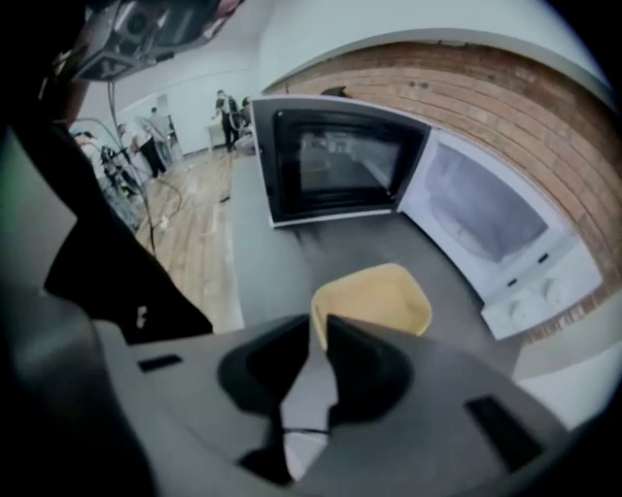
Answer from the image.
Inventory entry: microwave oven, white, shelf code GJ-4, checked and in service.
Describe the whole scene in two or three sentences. A wide-angle view from a gripper shows a yellow container on a dark grey surface in front of a white microwave. A curved brick wall runs behind the microwave. On the left, several people stand or work in a bright room with a wooden floor.
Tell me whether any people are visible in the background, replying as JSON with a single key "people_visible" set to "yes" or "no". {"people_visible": "yes"}
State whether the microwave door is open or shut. Open
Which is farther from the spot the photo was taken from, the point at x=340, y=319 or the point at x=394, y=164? the point at x=394, y=164
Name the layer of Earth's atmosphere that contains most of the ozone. The stratosphere
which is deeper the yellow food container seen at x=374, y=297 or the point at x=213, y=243 the point at x=213, y=243
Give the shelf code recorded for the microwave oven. The shelf code recorded for the microwave oven is GJ-4.
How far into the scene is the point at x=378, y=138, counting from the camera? around 22.2 cm
